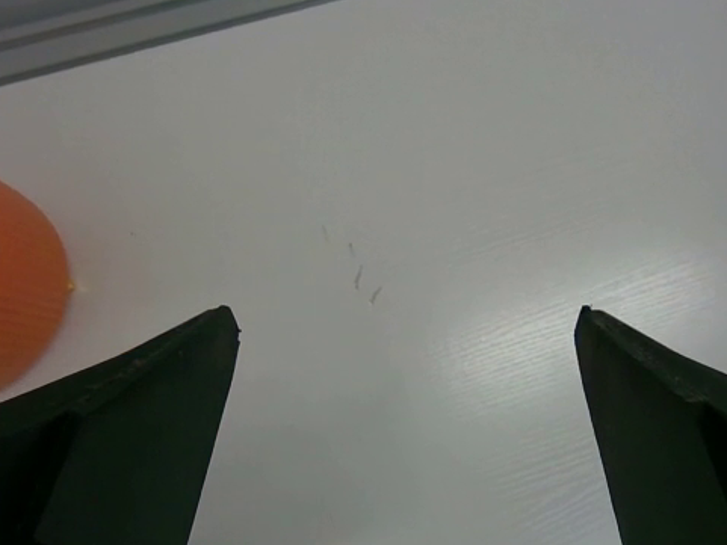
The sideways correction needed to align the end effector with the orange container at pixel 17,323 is 22.1 centimetres left.
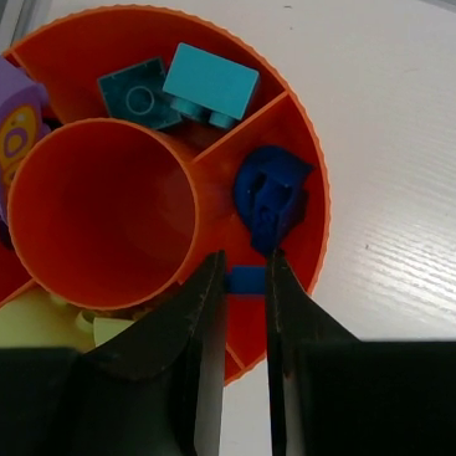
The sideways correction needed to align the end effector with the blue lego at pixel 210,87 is 1.4 centimetres left.
